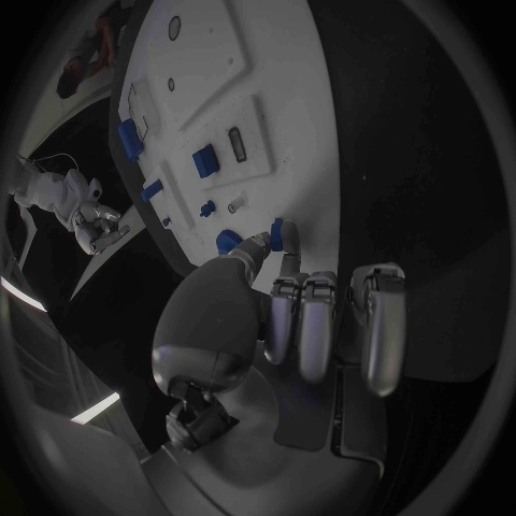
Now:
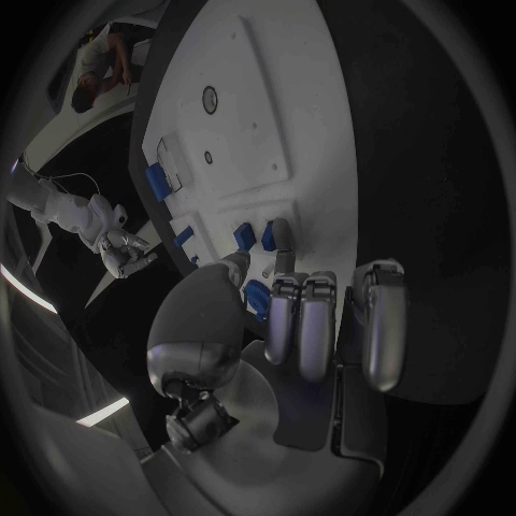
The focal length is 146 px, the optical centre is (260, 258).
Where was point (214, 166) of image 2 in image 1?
[176, 92]
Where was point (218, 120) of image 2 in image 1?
[181, 42]
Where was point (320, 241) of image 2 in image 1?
[292, 142]
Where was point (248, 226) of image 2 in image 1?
[209, 146]
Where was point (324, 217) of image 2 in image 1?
[292, 107]
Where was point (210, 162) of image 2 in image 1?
[172, 89]
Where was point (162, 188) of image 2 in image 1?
[133, 143]
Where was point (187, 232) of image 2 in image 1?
[156, 186]
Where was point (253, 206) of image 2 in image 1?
[213, 120]
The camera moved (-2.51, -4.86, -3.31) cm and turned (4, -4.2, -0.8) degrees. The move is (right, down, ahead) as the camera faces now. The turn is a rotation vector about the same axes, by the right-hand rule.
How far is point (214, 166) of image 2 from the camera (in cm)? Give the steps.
Match in image 1: (176, 92)
Lens distortion: too large to triangulate
Depth by eye ≈ 14.3 cm
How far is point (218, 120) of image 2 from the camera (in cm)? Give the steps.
Match in image 1: (181, 42)
Lens distortion: too large to triangulate
Depth by eye ≈ 10.8 cm
